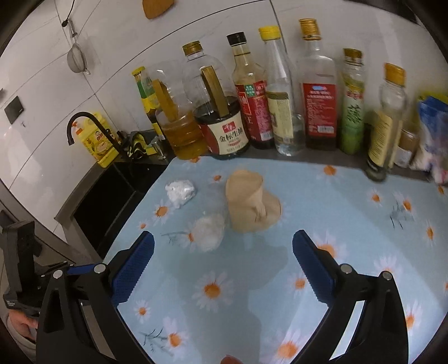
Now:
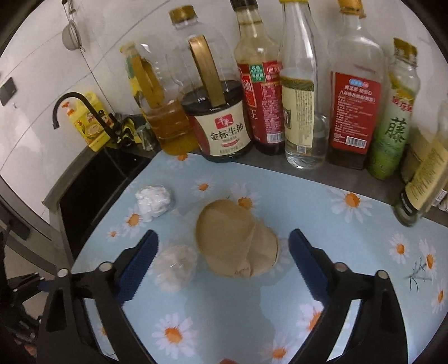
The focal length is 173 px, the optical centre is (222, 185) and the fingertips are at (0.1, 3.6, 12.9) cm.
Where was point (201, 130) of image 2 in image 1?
[212, 135]
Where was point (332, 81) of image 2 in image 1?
[301, 89]
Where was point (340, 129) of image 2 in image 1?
[312, 122]
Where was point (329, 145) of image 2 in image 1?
[306, 134]
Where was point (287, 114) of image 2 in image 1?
[273, 117]
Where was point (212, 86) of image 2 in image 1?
[219, 101]
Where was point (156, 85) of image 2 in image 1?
[171, 102]
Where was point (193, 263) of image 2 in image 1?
[223, 223]
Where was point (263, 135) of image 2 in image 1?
[258, 135]
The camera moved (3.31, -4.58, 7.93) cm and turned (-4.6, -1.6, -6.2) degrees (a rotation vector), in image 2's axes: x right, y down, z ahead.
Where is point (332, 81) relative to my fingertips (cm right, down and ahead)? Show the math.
In image 1: (301, 89)
Lens distortion: too large to triangulate
Estimated depth ~ 13.6 cm
Right of the camera ~ 12.4 cm
Down from the camera ~ -11.7 cm
From the fingertips = (right, down, depth) - fingertips = (12.4, -11.7, 13.6) - (0.1, 3.6, 12.9) = (12.3, -15.3, 0.7) cm
Between the fingers? no
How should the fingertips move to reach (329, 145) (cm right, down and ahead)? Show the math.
In image 1: (306, 134)
Lens distortion: large, but it has little effect on this depth
Corrected for the turn = (306, 134) rotated by (4.6, 1.6, 6.2) degrees = (320, 128)
Disparity in y = 128 - 145 = -17 px
Pixels from centre = 128 - 185 = -57 px
Depth = (focal length * move down - pixels from centre * move ahead) / disparity = (173 * (-4.58) - (-57) * 7.93) / (-17) = (-792.34 - (-452.01)) / (-17) = -340.33 / (-17) = 20.0 cm
Right of the camera ~ 14.9 cm
Down from the camera ~ -5.6 cm
From the fingertips = (right, down, depth) - fingertips = (14.9, -5.6, 20.0) - (0.1, 3.6, 12.9) = (14.8, -9.2, 7.1) cm
Between the fingers? no
